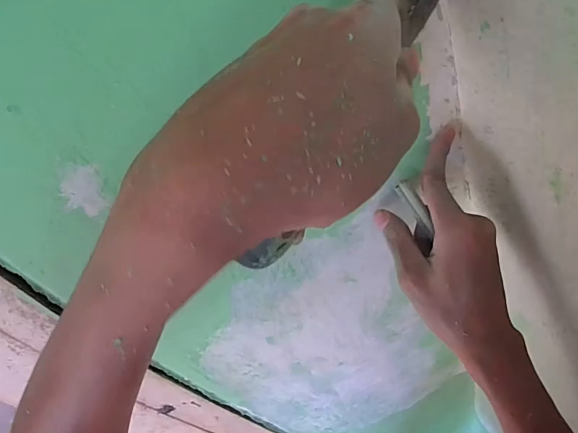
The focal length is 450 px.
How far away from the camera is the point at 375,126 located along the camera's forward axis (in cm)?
13.5

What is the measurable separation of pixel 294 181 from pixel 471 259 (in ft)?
0.67

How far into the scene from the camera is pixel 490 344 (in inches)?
10.90

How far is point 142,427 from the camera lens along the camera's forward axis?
1.436 ft

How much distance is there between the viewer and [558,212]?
9.75 inches

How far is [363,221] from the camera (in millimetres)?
356

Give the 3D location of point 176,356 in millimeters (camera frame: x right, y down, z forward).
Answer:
(-103, 122, 377)

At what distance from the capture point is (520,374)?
275 mm

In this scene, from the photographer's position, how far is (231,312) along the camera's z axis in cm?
36.4

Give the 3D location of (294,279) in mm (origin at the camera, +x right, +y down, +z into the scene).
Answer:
(4, 52, 369)

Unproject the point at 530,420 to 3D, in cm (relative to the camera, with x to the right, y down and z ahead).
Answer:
(17.6, 14.7, 26.8)

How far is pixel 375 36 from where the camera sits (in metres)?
0.14

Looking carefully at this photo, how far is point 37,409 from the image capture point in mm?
162
